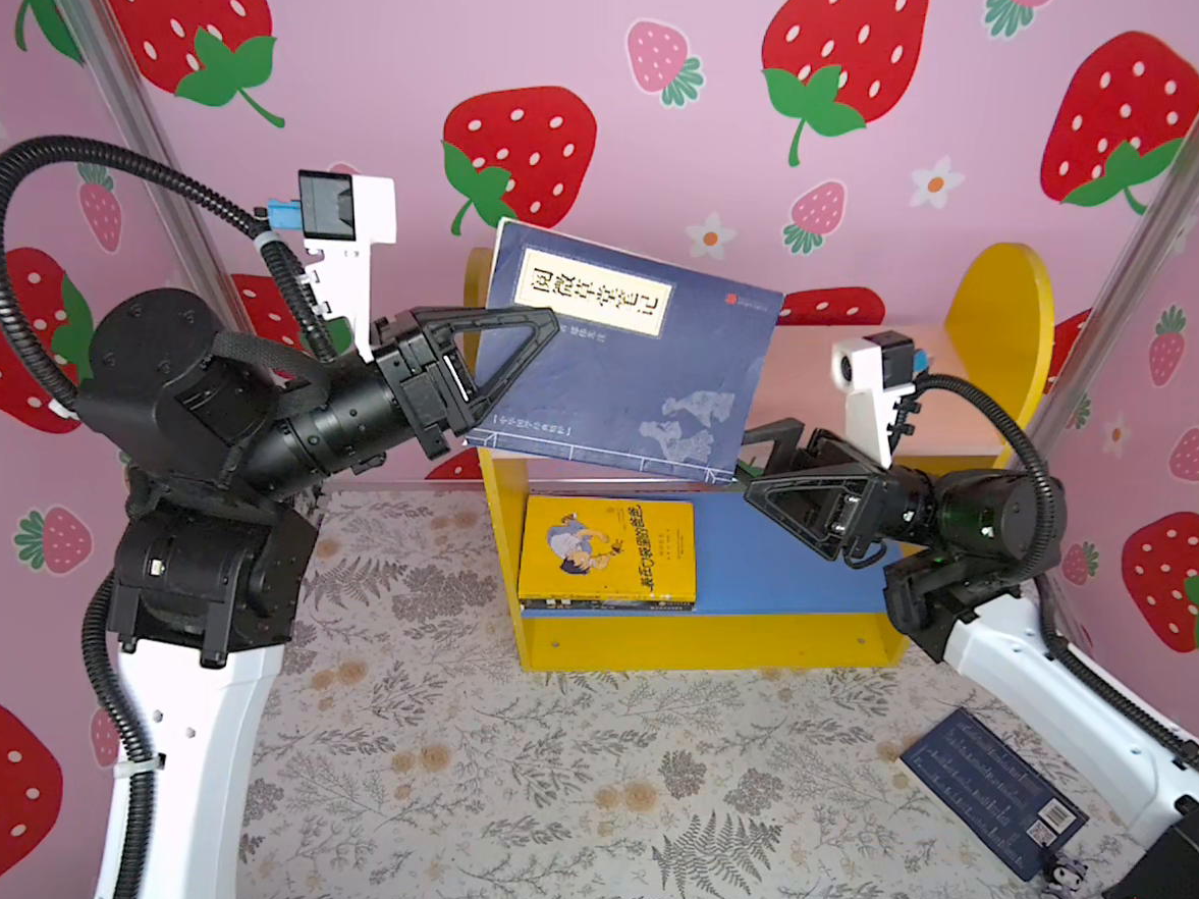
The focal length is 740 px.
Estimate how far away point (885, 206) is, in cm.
93.3
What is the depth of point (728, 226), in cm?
95.5
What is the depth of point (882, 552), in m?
0.629
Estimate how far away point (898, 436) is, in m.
0.543
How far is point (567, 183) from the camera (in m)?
0.911
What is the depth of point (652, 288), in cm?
44.7
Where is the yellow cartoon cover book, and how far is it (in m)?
(579, 554), 0.908 m
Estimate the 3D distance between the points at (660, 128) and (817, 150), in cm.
18.8
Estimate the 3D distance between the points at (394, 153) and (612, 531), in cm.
51.7
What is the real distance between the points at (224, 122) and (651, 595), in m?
0.729
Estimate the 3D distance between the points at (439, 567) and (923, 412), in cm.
79.0
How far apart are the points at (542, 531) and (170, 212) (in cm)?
58.2
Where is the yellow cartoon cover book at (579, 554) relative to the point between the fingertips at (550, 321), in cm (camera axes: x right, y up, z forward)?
-1.1, -13.7, 46.8
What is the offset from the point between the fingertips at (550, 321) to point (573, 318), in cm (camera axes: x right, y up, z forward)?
1.3, 0.2, 0.0
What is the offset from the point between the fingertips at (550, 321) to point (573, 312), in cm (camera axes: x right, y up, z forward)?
1.4, 0.4, -0.4
